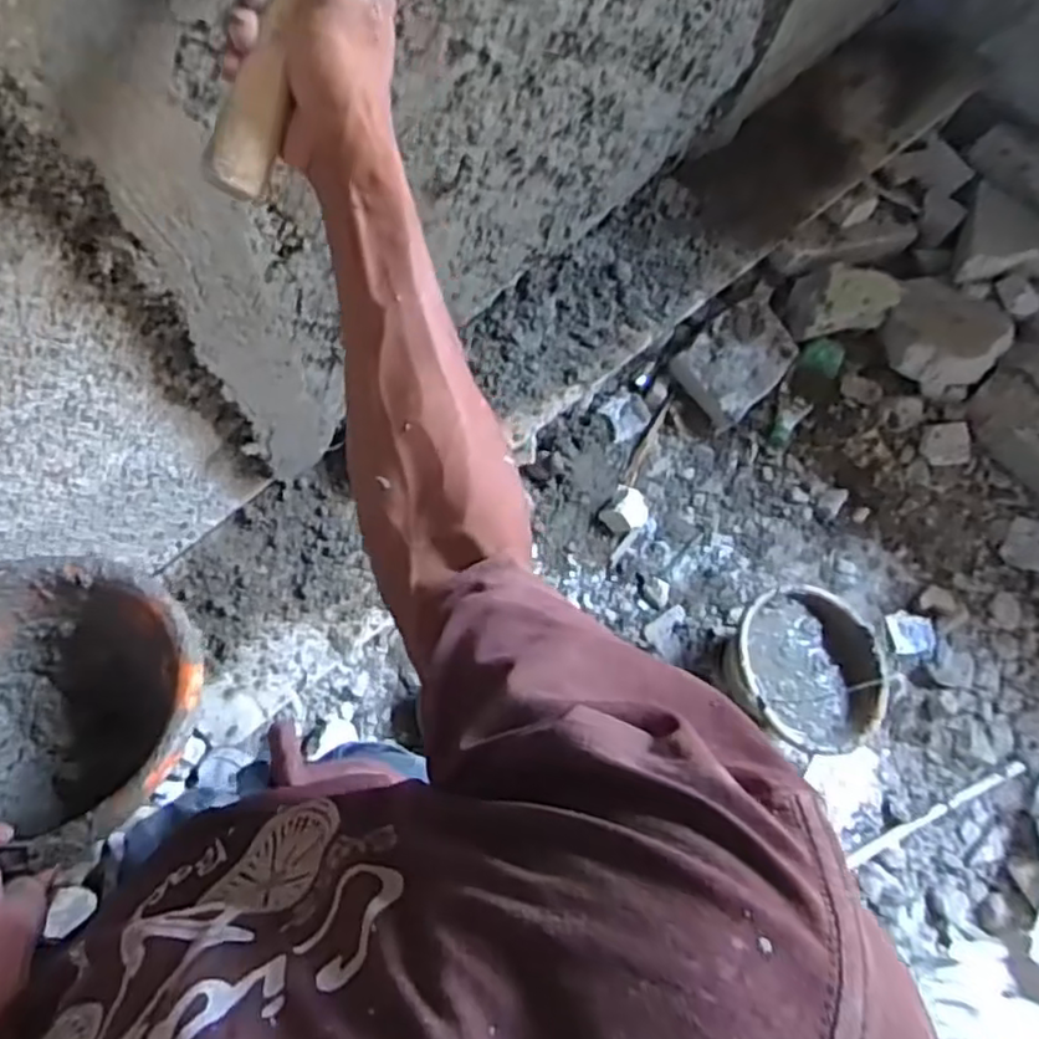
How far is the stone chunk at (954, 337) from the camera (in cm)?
152.1
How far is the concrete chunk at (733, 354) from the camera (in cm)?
154.5
